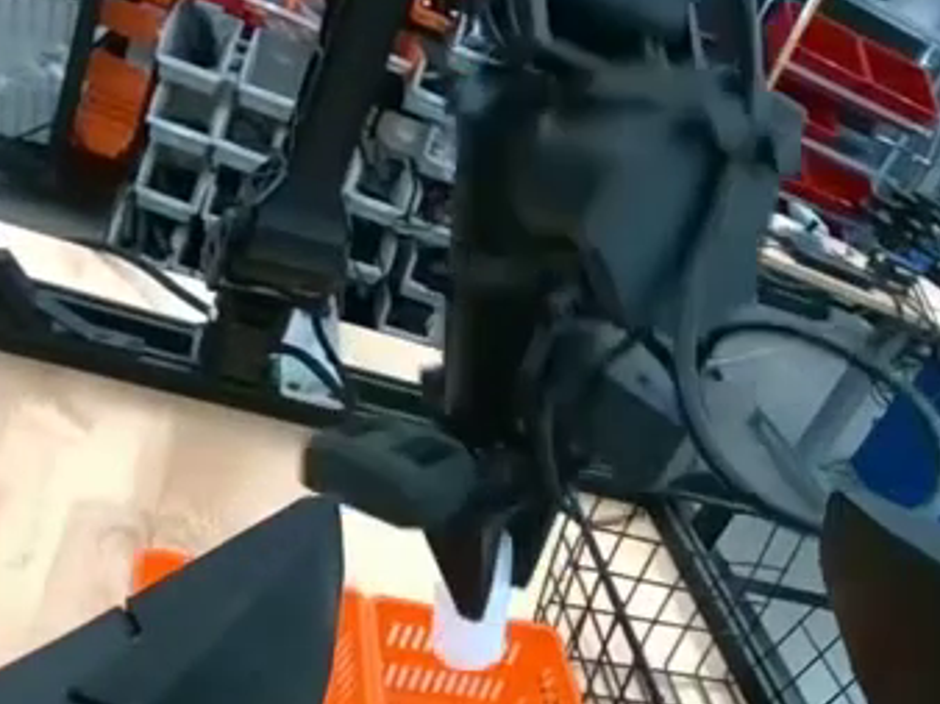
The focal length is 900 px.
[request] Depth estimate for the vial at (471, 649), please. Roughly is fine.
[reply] 397 millimeters
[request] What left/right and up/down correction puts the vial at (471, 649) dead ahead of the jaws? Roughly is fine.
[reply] Left 21 millimeters; down 198 millimeters
